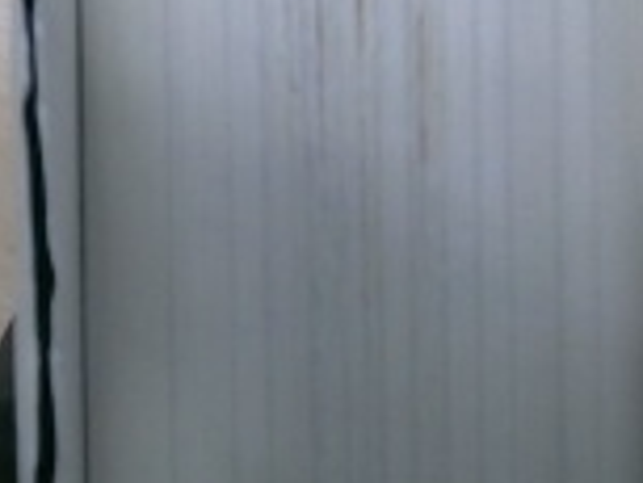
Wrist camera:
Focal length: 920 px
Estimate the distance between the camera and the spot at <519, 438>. roughly 6.5 cm
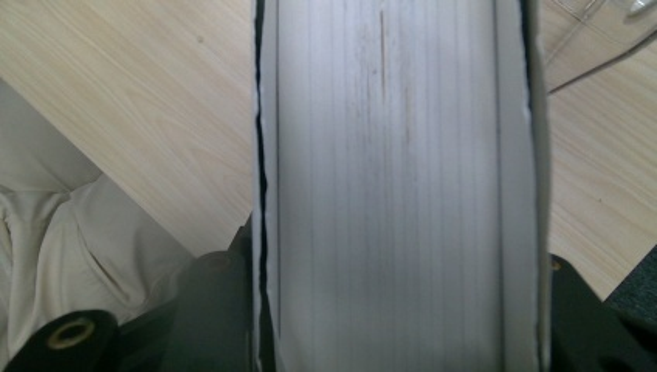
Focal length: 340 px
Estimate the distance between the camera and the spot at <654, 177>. roughly 25.7 cm
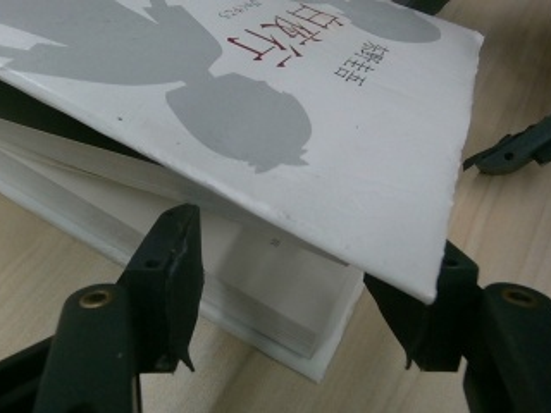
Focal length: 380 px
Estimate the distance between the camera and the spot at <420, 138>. roughly 8.4 cm
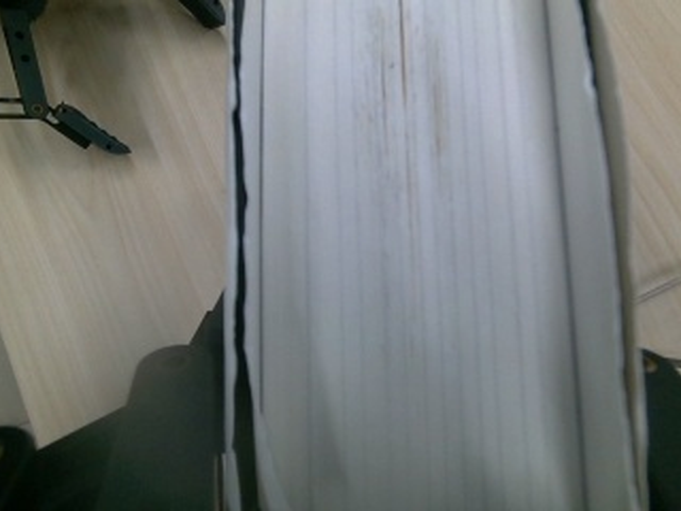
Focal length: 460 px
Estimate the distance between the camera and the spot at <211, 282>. roughly 25.6 cm
